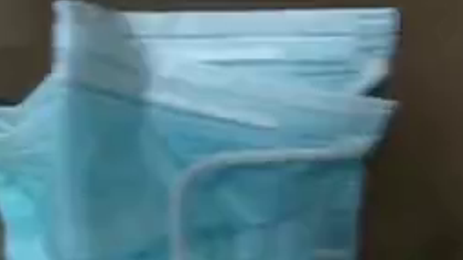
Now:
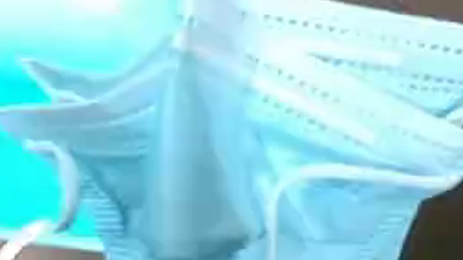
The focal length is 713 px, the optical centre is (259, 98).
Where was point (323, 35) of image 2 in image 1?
moved
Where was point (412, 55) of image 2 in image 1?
moved
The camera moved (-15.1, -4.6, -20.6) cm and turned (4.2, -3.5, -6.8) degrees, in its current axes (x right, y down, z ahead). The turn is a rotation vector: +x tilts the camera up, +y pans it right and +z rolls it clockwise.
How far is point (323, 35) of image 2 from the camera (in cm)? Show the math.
In image 1: it moved, so can't triangulate
Depth ≈ 15.0 cm
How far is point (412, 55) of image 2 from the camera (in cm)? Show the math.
In image 1: it moved, so can't triangulate
Depth ≈ 15.2 cm
